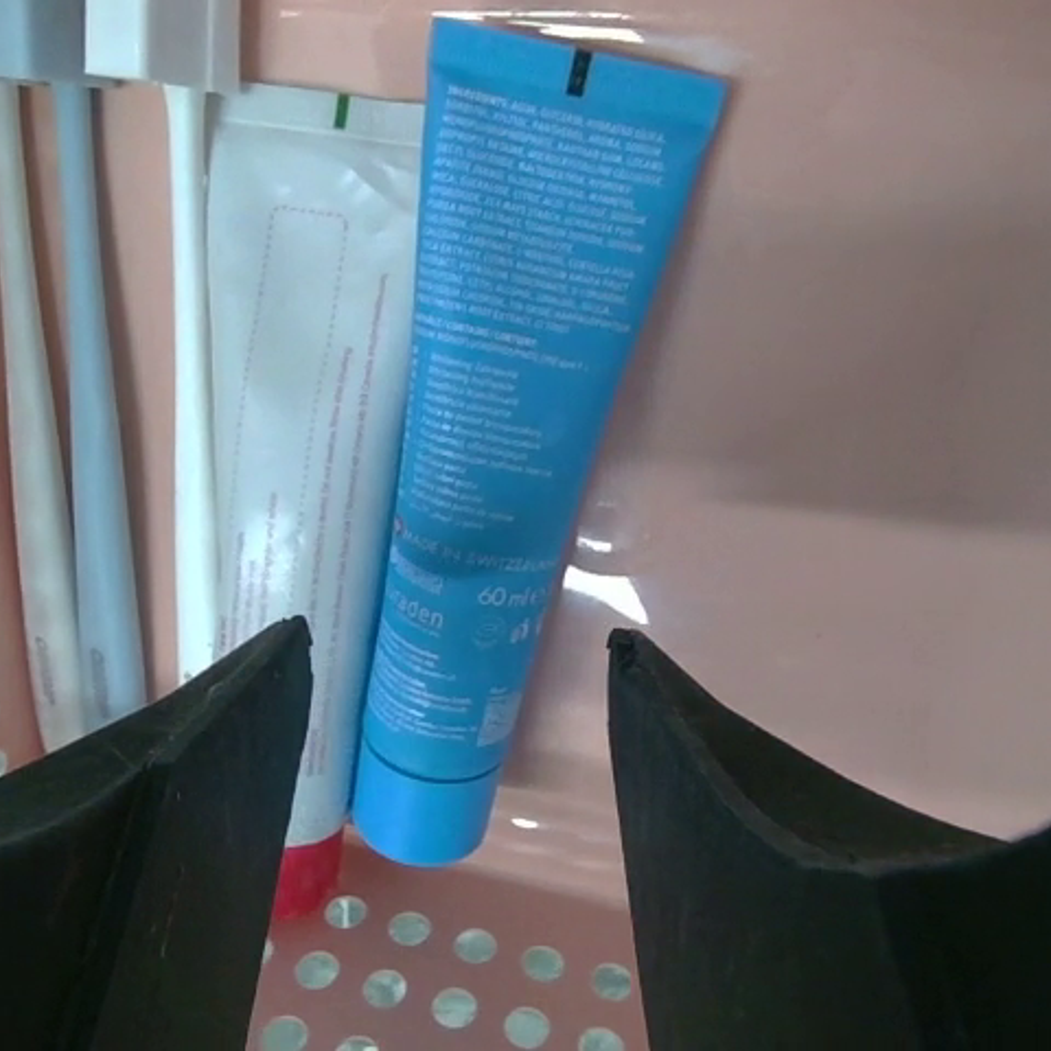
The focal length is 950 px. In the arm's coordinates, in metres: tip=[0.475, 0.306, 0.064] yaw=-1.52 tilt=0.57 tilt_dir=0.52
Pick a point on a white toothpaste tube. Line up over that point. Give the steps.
White toothpaste tube: pixel (314, 154)
Going straight down, the gripper lands at: (485, 594)
Gap right in the picture ≈ -0.036 m
Gap up in the picture ≈ 0.071 m
Picture right, in the arm's axes = (cos(yaw), sin(yaw)) = (cos(-1.52), sin(-1.52)) = (0.051, -0.999)
Picture up, in the arm's axes = (-sin(yaw), cos(yaw)) = (0.999, 0.051)
Move = gap right × picture right + gap up × picture up = -0.036 × (0.051, -0.999) + 0.071 × (0.999, 0.051) = (0.069, 0.040) m
Goal = tip + move = (0.475, 0.306) + (0.069, 0.040) = (0.544, 0.346) m
Length of the move = √(0.069² + 0.040²) = 0.080 m
Lined up before the move (within 0.02 m)? 0.080 ≥ 0.02, so no
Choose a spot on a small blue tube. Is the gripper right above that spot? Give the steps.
Small blue tube: pixel (566, 136)
Going straight down, the gripper lands at: (485, 594)
Gap right in the picture ≈ 0.010 m
Gap up in the picture ≈ 0.074 m
Picture right, in the arm's axes = (cos(yaw), sin(yaw)) = (cos(-1.52), sin(-1.52)) = (0.051, -0.999)
Picture up, in the arm's axes = (-sin(yaw), cos(yaw)) = (0.999, 0.051)
Move = gap right × picture right + gap up × picture up = 0.010 × (0.051, -0.999) + 0.074 × (0.999, 0.051) = (0.074, -0.006) m
Goal = tip + move = (0.475, 0.306) + (0.074, -0.006) = (0.549, 0.300) m
Length of the move = √(0.074² + (-0.006)²) = 0.074 m
Lined up (within 0.02 m)? 0.074 ≥ 0.02, so no
